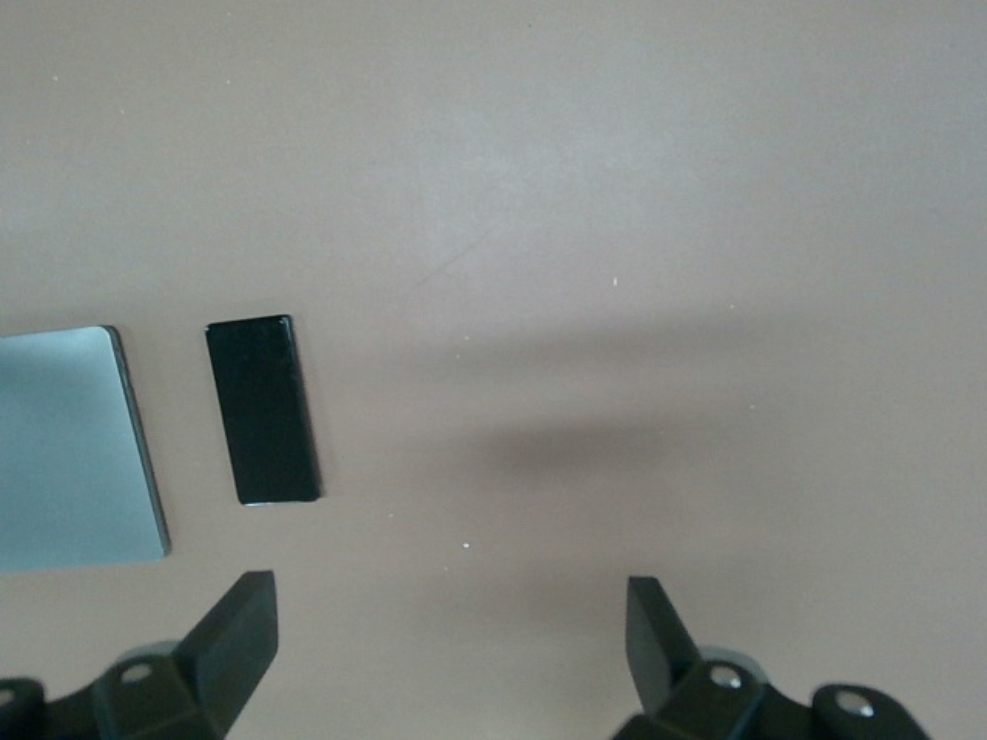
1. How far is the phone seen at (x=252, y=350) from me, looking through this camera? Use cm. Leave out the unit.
48.6
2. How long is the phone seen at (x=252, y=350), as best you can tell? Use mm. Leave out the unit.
156
